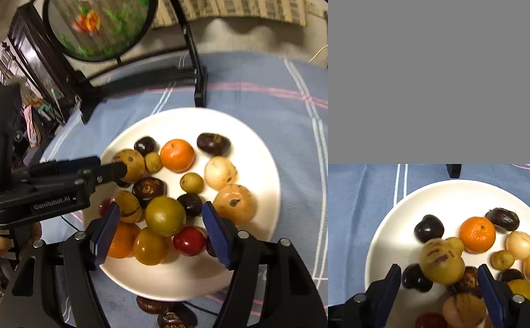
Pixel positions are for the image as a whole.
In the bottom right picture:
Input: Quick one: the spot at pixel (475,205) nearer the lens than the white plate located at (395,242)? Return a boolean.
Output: false
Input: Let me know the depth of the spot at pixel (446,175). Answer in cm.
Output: I'd say 25.8 cm.
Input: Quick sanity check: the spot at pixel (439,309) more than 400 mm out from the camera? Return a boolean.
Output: false
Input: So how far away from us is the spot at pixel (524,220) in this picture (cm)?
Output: Its depth is about 21.3 cm.
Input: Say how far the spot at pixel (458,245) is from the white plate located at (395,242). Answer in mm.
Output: About 70 mm.
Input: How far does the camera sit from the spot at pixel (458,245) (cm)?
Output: About 17.8 cm.
